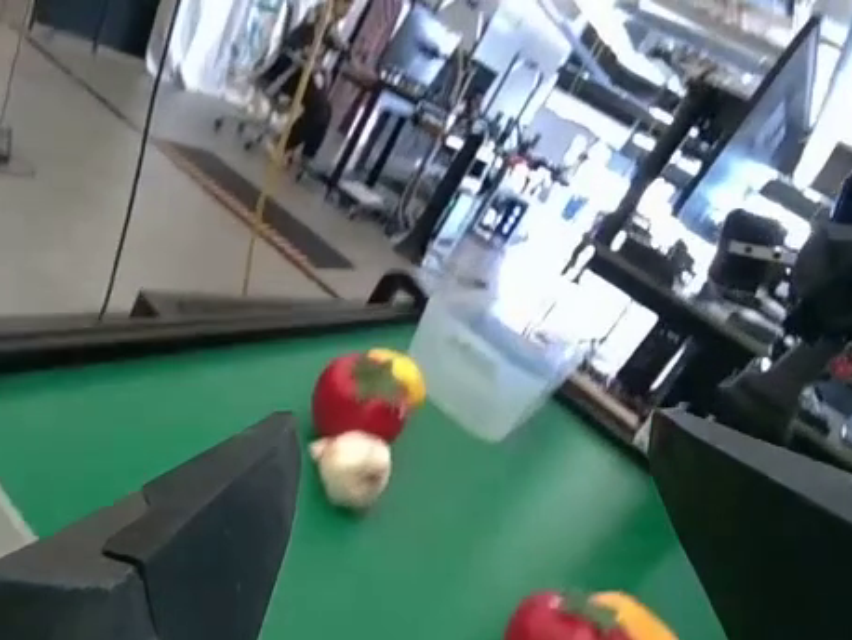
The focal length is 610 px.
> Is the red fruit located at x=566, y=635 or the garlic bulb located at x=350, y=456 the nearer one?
That's the red fruit.
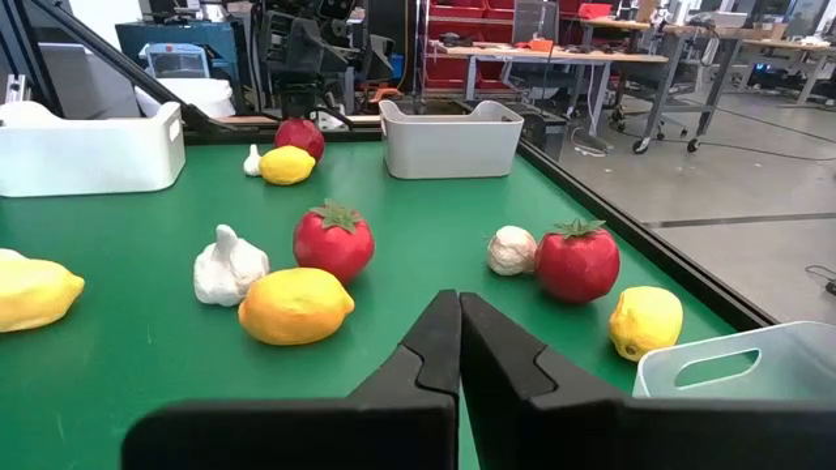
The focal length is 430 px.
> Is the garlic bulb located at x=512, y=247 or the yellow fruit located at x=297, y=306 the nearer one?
That's the yellow fruit.
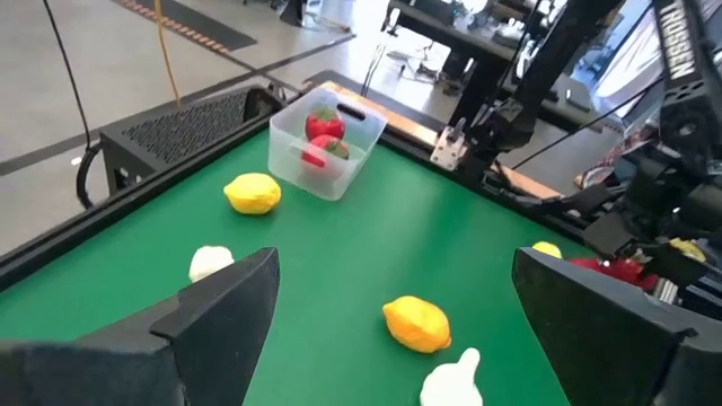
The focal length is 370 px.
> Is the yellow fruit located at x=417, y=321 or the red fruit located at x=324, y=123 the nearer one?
That's the yellow fruit.
